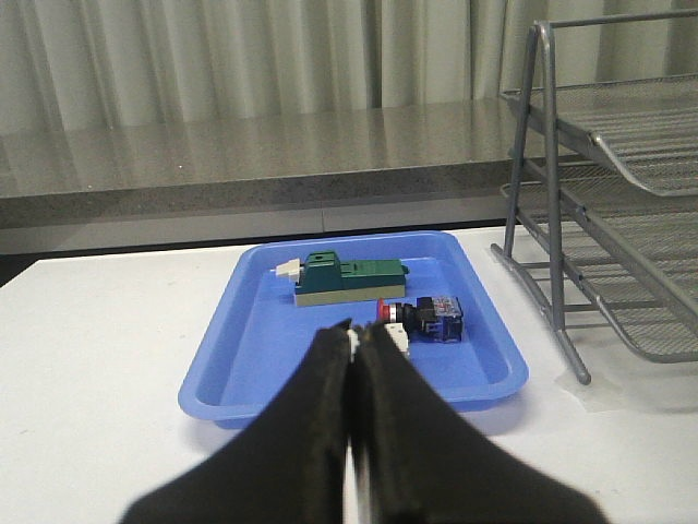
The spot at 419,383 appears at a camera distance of 3.6in.
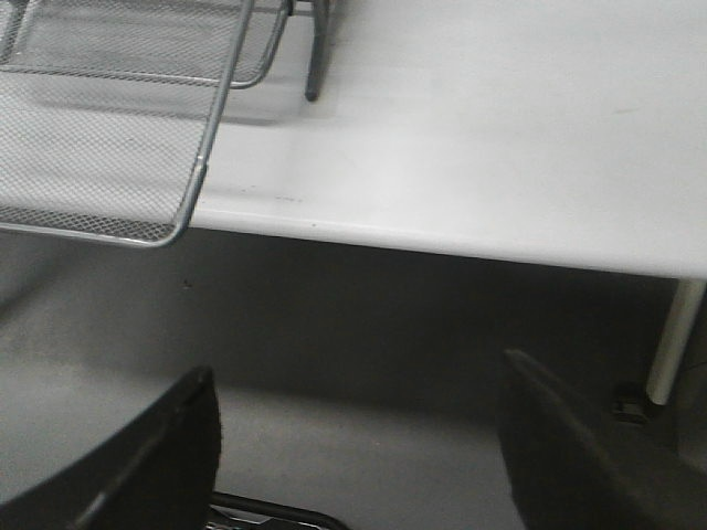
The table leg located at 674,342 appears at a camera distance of 32.8in.
